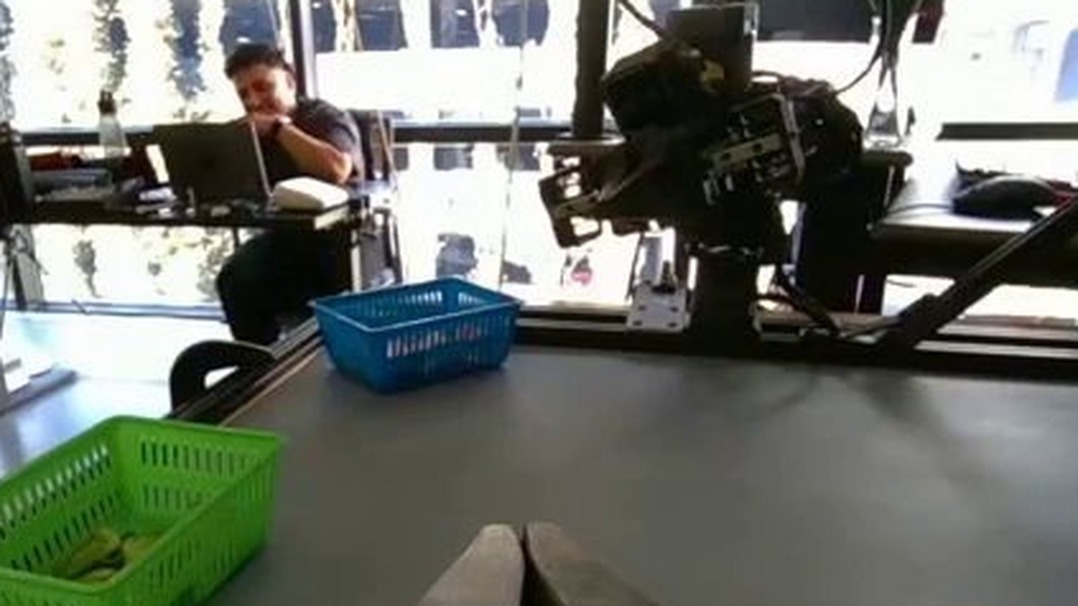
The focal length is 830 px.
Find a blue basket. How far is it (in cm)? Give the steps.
Position in the image: (424, 332)
Endpoints: (326, 350), (515, 319)
Size in the image = √((515 − 326)² + (350 − 319)²) = 192 px
Actual size ≈ 16.1 cm
Distance from the camera = focal length × actual size / size in the image = 830 × 16.1 / 192 = 69.6 cm
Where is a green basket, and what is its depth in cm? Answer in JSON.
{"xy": [146, 474], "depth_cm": 47.1}
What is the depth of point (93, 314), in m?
3.97
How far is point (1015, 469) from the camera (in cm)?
51.0
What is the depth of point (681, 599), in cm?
39.4
